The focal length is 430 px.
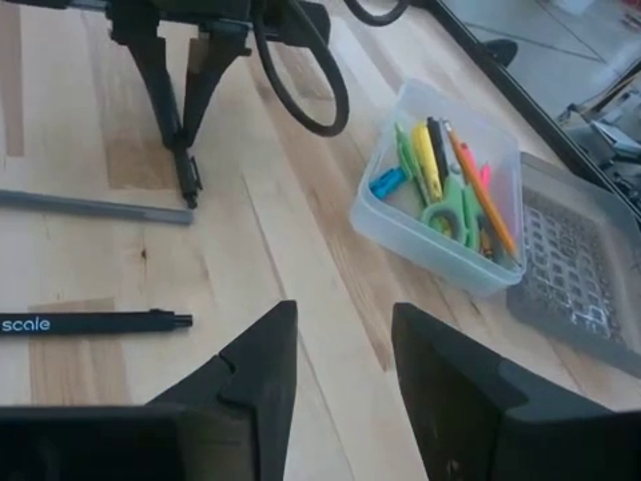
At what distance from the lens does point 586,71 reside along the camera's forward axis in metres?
3.683

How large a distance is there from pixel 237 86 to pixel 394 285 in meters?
0.220

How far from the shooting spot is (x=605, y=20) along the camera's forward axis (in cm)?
401.7

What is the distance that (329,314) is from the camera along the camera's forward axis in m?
0.267

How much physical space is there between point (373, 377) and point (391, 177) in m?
0.170

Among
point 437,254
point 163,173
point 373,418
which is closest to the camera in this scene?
point 373,418

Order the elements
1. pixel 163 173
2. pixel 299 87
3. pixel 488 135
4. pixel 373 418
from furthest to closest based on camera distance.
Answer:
1. pixel 488 135
2. pixel 299 87
3. pixel 163 173
4. pixel 373 418

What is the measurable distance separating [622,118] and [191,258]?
13.568 feet

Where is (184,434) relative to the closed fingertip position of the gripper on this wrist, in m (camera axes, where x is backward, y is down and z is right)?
(0.075, -0.003, -0.018)

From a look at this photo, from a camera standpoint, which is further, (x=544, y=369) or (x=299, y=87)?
(x=299, y=87)

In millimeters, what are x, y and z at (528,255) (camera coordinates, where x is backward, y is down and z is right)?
(-379, 13, 179)

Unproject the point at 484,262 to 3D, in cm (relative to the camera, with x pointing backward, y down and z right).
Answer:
(-29.8, 1.5, 11.1)

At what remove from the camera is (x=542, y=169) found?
0.450 m

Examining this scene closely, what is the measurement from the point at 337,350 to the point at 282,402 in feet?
0.587

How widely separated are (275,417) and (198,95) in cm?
25.8

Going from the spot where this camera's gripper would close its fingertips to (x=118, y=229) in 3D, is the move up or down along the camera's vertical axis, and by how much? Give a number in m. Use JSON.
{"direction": "up", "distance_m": 0.026}

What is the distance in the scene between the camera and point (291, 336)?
0.088 metres

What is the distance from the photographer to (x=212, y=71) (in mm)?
277

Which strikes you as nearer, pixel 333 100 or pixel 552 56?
pixel 333 100

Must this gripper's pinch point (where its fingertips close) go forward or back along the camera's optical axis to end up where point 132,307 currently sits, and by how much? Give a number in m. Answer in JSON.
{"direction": "forward", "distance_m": 0.109}

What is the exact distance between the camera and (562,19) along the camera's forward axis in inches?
173.25

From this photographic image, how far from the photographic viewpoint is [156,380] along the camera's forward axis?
20.2 centimetres

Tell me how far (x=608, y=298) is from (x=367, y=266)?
0.758 ft

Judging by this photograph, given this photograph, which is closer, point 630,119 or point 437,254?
point 437,254

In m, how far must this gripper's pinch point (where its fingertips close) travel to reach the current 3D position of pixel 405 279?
0.211

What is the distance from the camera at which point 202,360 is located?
21.7 cm

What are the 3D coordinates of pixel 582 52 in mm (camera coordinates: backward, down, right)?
(-3881, -1657, 2315)
